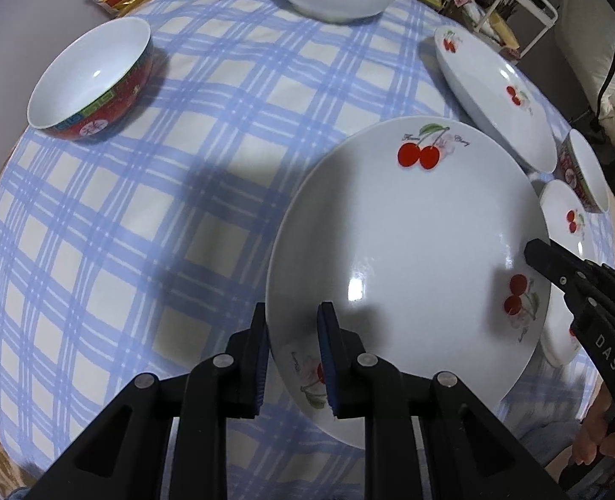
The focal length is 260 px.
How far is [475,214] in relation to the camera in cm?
14.8

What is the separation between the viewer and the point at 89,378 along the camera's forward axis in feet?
0.359

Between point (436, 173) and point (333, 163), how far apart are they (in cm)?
6.8

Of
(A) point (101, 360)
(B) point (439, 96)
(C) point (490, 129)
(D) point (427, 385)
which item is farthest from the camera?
(B) point (439, 96)

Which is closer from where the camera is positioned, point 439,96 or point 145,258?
point 145,258

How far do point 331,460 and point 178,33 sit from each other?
366 mm

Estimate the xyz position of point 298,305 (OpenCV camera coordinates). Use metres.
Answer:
(-0.004, 0.026, 0.120)

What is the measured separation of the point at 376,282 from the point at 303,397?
0.073 m

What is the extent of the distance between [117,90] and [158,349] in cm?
15.6

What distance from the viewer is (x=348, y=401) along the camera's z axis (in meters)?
0.067

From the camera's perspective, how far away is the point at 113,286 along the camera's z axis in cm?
12.5

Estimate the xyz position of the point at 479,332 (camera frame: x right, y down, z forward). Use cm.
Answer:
(11.7, 5.6, 14.3)

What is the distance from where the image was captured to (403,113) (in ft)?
0.562

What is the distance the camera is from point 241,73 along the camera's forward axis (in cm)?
15.7

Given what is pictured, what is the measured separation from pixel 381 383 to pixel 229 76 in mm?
203

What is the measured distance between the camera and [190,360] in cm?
12.9

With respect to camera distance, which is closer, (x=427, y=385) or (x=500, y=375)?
(x=427, y=385)

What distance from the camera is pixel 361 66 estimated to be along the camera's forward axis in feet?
0.577

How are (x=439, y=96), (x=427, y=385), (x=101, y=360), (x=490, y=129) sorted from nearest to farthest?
1. (x=427, y=385)
2. (x=101, y=360)
3. (x=490, y=129)
4. (x=439, y=96)

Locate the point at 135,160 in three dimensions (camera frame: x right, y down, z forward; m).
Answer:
(-0.114, -0.059, 0.140)

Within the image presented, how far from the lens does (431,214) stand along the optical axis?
5.79 inches

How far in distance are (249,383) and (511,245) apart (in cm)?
18.4
